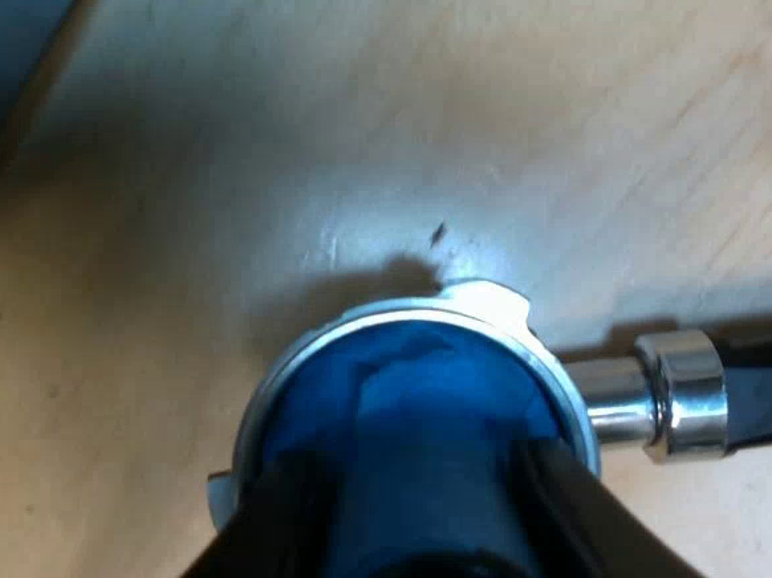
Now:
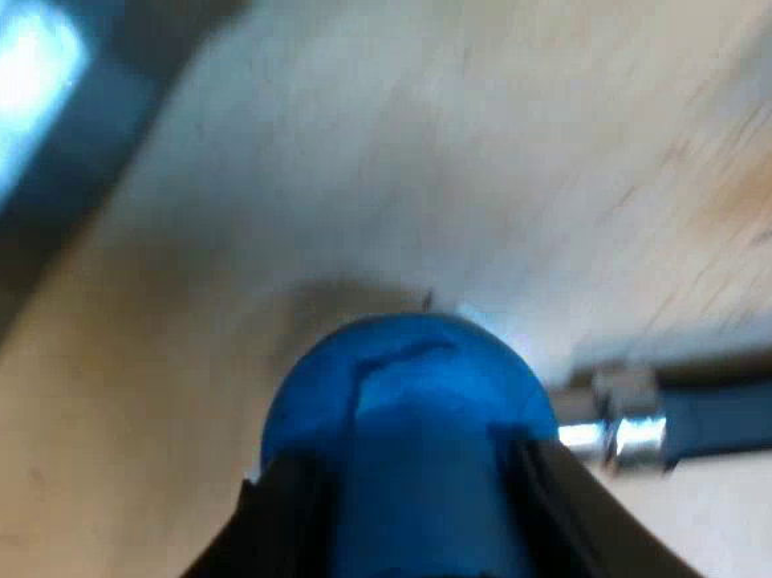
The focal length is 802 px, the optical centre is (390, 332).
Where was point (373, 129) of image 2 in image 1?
[371, 18]
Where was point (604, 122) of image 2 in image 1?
[661, 14]
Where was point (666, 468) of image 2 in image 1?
[726, 452]
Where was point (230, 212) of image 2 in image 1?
[189, 126]
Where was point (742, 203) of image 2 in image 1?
out of view
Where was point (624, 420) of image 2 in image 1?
[676, 397]
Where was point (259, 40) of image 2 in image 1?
out of view
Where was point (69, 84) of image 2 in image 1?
out of view
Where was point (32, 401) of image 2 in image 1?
out of view
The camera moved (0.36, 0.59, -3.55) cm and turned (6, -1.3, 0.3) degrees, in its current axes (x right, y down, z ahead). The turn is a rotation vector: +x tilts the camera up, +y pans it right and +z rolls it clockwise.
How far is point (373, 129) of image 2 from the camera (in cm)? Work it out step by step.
Match in image 1: (371, 18)
Lens distortion: small
With the camera's turn undone = (371, 18) rotated by (-6, 1.3, -0.3) degrees = (388, 112)
Parallax in y = 112 - 129 = -17 px
Pixels from centre = 112 - 332 = -220 px
Depth = (focal length * move down - pixels from centre * move ahead) / parallax = (802 * 0.59 - (-220) * (-3.55)) / (-17) = (473.18 - 781) / (-17) = -307.82 / (-17) = 18.1 cm
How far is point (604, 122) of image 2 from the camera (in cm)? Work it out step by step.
Match in image 1: (661, 14)
Lens distortion: small
With the camera's turn undone = (661, 14) rotated by (-6, 1.3, -0.3) degrees = (670, 104)
Parallax in x = 670 - 604 = 66 px
Pixels from centre = 670 - 390 = 280 px
Depth = (focal length * move right - pixels from centre * move ahead) / parallax = (802 * 0.36 - 280 * (-3.55)) / 66 = (288.72 - (-994)) / 66 = 1282.72 / 66 = 19.4 cm
